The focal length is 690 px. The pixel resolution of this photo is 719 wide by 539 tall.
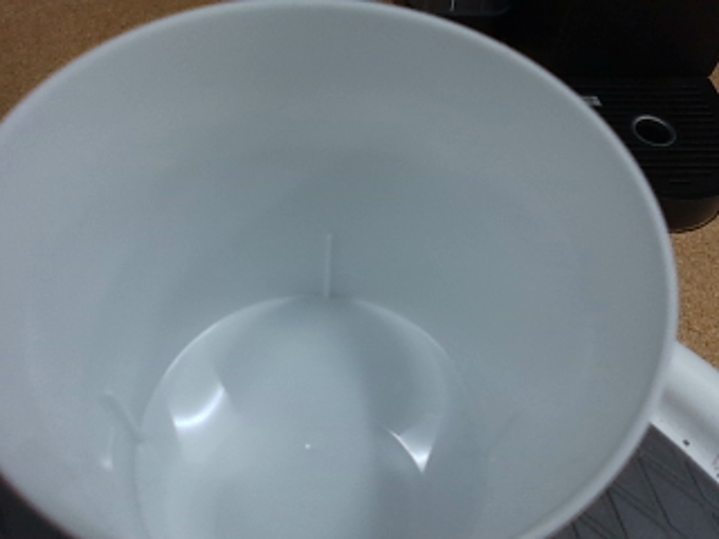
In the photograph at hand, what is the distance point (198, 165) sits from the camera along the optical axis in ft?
0.34

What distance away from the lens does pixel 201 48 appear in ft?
0.29

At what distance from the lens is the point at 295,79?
97 mm

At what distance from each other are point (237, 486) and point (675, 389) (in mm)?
91

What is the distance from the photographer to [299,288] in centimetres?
13.7

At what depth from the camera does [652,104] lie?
445 millimetres

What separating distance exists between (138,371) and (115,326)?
0.01 m

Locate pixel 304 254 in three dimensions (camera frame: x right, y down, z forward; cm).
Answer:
(-1.3, -0.3, 13.0)

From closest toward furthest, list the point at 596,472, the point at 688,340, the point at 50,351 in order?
the point at 596,472 < the point at 50,351 < the point at 688,340

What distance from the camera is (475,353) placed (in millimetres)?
124

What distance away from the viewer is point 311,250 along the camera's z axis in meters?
0.13

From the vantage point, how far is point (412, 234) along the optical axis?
12.0 centimetres

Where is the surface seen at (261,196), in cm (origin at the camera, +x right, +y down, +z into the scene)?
(-1.8, -1.2, 11.4)

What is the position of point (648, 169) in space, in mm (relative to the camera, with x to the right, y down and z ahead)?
(164, -59, 410)

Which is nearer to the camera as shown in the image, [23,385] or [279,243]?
[23,385]

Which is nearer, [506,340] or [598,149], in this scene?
[598,149]

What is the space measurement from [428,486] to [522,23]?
0.42 meters

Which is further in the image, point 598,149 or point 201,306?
point 201,306

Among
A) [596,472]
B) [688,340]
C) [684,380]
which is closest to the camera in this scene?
[596,472]

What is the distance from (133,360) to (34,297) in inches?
1.28

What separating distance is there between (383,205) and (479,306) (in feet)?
0.08

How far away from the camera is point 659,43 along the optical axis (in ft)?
1.45

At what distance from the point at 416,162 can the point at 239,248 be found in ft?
0.12
